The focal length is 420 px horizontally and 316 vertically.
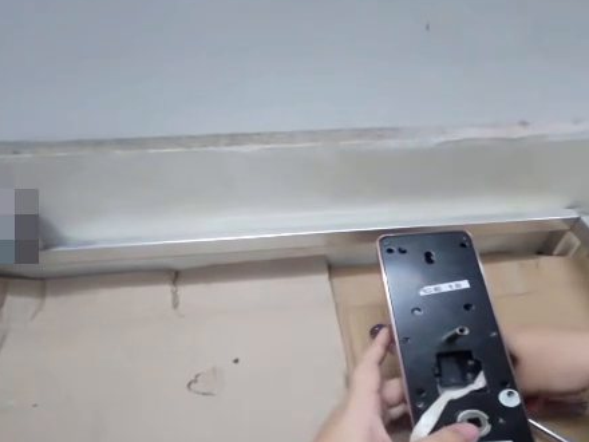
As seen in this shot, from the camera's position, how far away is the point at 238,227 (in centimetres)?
41.4

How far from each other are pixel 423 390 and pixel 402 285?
0.103 m

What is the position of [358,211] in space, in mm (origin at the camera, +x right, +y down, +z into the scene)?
(62, -12, 407)

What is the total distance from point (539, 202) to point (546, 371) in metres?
0.253

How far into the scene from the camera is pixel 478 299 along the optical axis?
0.293m

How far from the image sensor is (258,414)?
0.336 meters

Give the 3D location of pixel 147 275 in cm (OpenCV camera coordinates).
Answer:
(-15.2, 7.9, 47.7)

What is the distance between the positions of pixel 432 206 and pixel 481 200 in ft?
0.185

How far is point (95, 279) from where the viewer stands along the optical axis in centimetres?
48.1

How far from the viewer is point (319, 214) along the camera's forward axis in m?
0.409

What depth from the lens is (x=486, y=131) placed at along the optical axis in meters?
0.351

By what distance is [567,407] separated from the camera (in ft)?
0.935

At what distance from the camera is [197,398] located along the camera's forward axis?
35.8 cm

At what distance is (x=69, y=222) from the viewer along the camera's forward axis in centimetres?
43.3

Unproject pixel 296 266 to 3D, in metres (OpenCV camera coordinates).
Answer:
(0.003, 0.065, 0.464)
